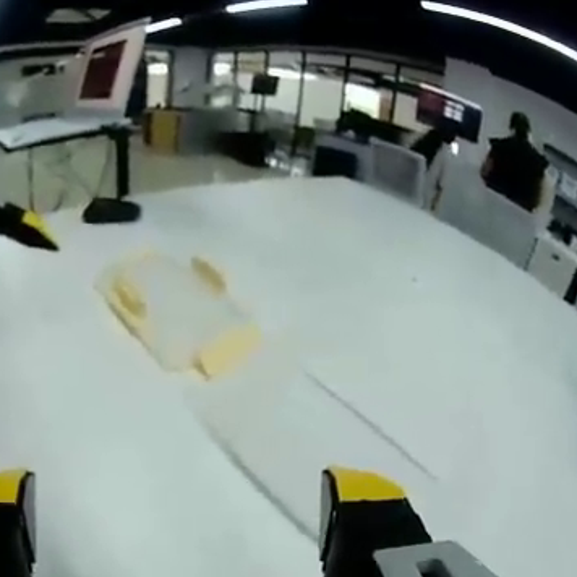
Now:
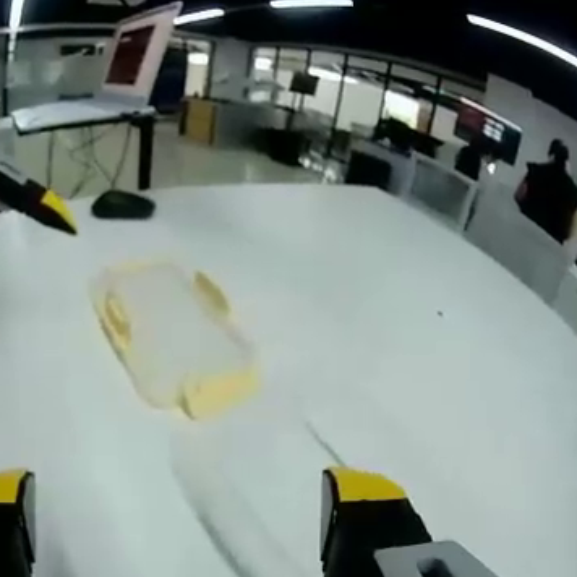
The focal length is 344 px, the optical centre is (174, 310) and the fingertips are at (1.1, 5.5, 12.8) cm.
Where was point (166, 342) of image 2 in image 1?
[174, 319]
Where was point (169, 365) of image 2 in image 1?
[180, 336]
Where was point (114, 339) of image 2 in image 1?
[127, 319]
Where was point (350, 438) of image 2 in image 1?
[350, 384]
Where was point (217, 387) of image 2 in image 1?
[225, 351]
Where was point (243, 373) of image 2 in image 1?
[247, 338]
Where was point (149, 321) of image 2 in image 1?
[159, 301]
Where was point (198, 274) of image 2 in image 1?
[196, 261]
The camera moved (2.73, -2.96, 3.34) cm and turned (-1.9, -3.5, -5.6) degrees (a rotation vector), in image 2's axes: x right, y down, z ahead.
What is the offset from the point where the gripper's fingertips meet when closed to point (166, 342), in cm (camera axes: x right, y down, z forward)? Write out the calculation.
Same point in image 1: (174, 319)
Lens distortion: small
Without the rotation = (174, 319) rotated by (1.9, 3.5, 5.6) degrees = (195, 309)
Parallax in y = 309 - 342 = -33 px
Pixels from centre = 309 - 310 = -1 px
Depth = (focal length × move down - pixels from centre × move ahead) / parallax = (344 × (-2.96) - (-1) × 3.34) / (-33) = (-1018.24 - (-3.34)) / (-33) = -1014.9 / (-33) = 30.8 cm
Right of the camera = (x - centre x) × depth / focal length = (166 - 174) × 30.8 / 344 = -0.7 cm
Down from the camera = (y - centre y) × depth / focal length = (342 - 310) × 30.8 / 344 = 2.9 cm
From the fingertips = (right, down, depth) - fingertips = (-0.7, 2.9, 30.8) - (1.1, 5.5, 12.8) = (-1.8, -2.6, 18.0) cm
Between the fingers? no
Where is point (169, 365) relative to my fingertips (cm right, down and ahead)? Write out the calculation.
Same point in image 1: (180, 336)
Lens distortion: small
Without the rotation = (180, 336) rotated by (1.9, 3.5, 5.6) degrees = (199, 326)
Parallax in y = 326 - 365 = -39 px
Pixels from centre = 326 - 310 = 16 px
Depth = (focal length × move down - pixels from centre × move ahead) / parallax = (344 × (-2.96) - 16 × 3.34) / (-39) = (-1018.24 - 53.44) / (-39) = -1071.68 / (-39) = 27.5 cm
Right of the camera = (x - centre x) × depth / focal length = (169 - 174) × 27.5 / 344 = -0.4 cm
Down from the camera = (y - centre y) × depth / focal length = (365 - 310) × 27.5 / 344 = 4.4 cm
From the fingertips = (right, down, depth) - fingertips = (-0.4, 4.4, 27.5) - (1.1, 5.5, 12.8) = (-1.5, -1.1, 14.7) cm
Between the fingers? no
